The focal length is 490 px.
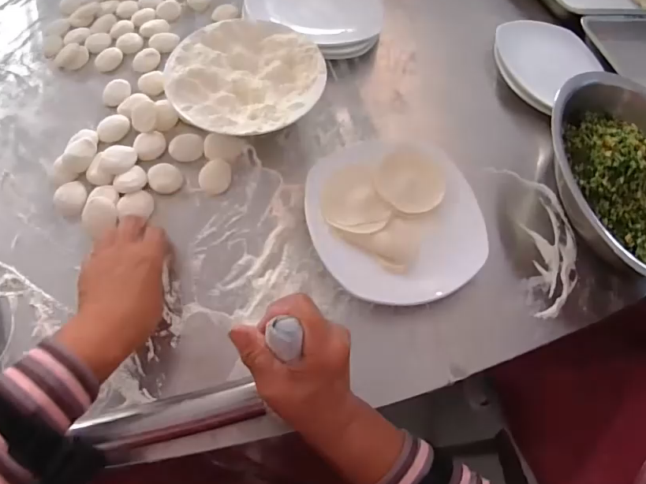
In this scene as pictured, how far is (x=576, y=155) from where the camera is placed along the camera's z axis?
0.524 meters

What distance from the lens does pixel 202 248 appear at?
1.531ft

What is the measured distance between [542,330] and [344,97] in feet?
1.167

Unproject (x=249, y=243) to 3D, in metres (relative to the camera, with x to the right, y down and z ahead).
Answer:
(-0.072, 0.002, 0.472)

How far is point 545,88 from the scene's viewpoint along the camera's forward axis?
60.3 centimetres

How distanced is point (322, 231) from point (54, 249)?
27.6 centimetres

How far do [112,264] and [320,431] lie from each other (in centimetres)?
20.8

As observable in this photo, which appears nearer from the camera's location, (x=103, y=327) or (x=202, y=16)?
(x=103, y=327)

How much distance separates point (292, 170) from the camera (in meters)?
0.511

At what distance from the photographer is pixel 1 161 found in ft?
1.586

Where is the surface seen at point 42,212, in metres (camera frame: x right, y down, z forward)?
(-0.300, -0.030, 0.458)

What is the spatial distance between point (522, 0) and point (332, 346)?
761 mm

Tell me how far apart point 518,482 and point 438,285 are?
1.137 feet

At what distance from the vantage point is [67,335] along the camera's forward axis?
311 mm

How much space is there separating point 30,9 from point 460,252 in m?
0.721

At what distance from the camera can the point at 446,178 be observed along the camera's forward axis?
512 mm

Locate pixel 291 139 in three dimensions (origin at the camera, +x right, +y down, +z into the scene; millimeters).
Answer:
(-34, -115, 534)

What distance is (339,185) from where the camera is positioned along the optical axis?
1.607 feet

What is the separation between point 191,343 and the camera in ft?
1.401
